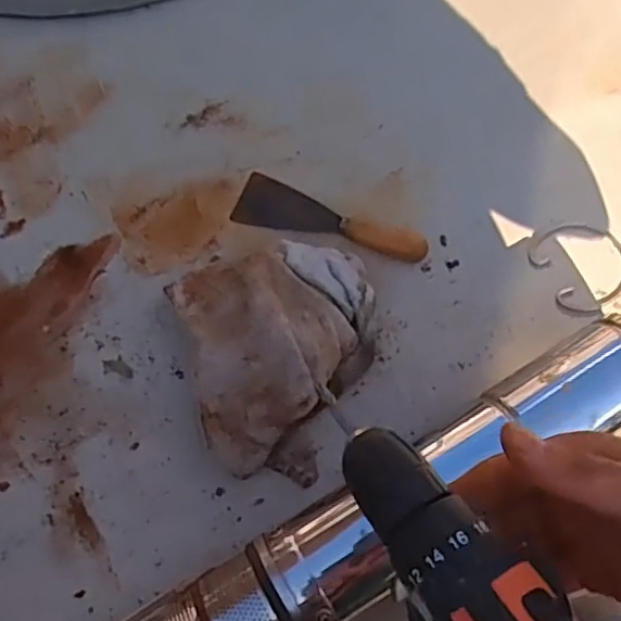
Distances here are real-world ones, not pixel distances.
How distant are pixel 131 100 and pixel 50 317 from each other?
0.25 m

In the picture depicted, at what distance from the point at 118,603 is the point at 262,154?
0.44 meters

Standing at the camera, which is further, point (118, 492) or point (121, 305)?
point (121, 305)

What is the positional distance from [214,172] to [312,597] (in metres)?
0.42

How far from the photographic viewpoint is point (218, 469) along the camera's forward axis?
568 mm

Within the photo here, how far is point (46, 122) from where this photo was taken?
2.328 ft

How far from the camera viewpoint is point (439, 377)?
595 millimetres

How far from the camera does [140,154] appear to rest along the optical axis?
0.69m

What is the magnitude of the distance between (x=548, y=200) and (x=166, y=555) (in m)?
0.48

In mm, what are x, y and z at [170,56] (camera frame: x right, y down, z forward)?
(-155, -281, 733)

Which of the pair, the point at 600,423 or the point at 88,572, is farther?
the point at 88,572

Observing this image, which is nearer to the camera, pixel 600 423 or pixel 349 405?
pixel 600 423

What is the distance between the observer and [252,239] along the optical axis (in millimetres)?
651

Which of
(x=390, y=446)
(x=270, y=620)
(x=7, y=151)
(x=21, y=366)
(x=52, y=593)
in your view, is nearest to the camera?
(x=390, y=446)

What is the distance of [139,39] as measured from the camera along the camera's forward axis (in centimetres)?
74.5

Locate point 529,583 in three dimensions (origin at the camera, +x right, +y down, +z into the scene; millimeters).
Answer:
(84, 105, 255)

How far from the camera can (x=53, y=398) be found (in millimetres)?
596

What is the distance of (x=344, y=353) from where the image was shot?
58.6 centimetres

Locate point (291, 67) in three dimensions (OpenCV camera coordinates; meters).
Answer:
(-0.021, -0.267, 0.728)

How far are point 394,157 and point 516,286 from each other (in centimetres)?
18.0

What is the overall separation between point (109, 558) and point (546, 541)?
37.2 centimetres

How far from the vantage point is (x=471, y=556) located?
0.26 meters

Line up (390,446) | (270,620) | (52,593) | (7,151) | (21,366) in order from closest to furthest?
(390,446) → (270,620) → (52,593) → (21,366) → (7,151)
